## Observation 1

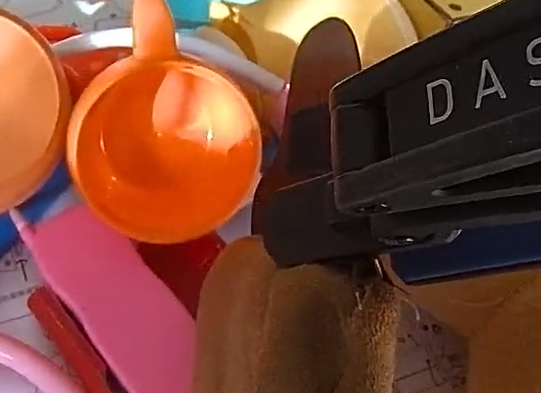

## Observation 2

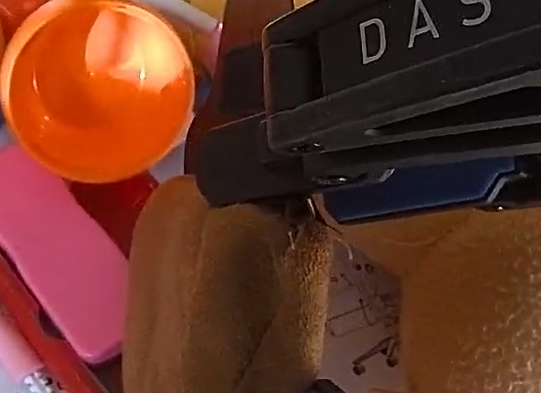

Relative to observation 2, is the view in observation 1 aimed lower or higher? Higher.
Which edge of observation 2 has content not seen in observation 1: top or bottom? Bottom.
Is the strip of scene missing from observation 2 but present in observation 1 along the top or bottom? Top.
